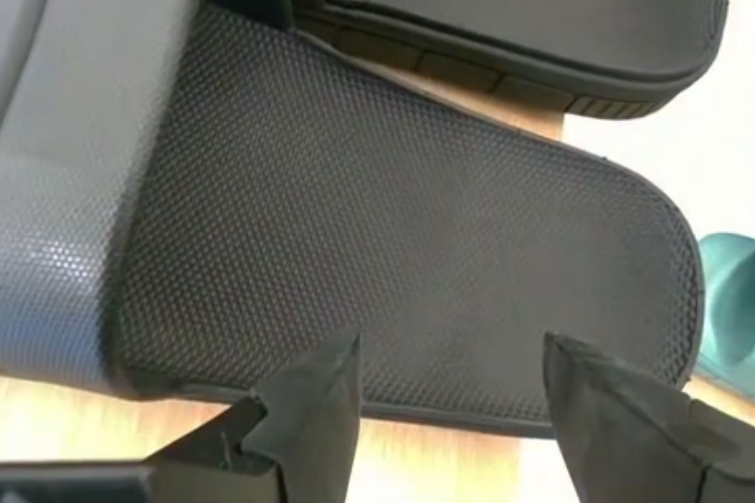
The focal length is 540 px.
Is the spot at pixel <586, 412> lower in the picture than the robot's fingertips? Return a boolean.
true

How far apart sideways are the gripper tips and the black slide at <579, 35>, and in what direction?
3.7 centimeters right

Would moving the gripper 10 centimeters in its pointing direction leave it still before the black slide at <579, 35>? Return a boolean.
false

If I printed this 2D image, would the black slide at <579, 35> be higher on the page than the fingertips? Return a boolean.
true

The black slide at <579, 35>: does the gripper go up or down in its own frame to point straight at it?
up

